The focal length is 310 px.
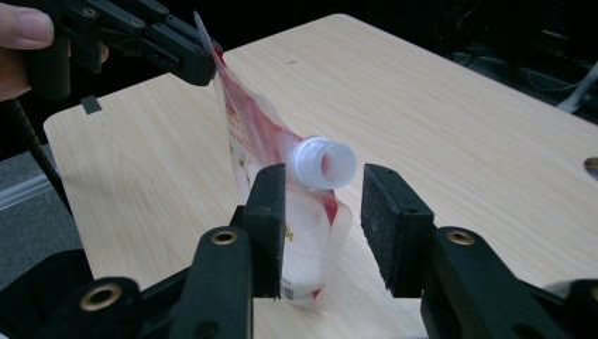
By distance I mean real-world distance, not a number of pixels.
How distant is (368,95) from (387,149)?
11.4 centimetres

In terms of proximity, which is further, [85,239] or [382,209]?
[85,239]

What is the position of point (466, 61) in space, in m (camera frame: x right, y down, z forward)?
(0.935, -0.606, 1.688)

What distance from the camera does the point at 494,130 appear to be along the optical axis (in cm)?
41.0

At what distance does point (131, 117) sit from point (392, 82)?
397 millimetres

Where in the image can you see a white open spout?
(323, 164)

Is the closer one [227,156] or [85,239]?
[85,239]

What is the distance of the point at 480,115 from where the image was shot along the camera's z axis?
43.1 cm

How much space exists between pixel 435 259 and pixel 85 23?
0.674ft

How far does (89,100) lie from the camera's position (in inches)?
18.29

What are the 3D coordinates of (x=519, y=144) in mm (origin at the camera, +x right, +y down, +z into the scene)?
(286, -33, 392)

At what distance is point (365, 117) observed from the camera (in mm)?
429

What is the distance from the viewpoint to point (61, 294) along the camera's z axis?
13.67 inches

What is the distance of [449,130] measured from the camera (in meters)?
0.411

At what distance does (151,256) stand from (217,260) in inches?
10.82

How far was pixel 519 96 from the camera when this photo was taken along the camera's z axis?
46.0 cm

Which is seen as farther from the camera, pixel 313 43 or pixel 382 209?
pixel 313 43

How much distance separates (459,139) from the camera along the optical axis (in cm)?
40.0
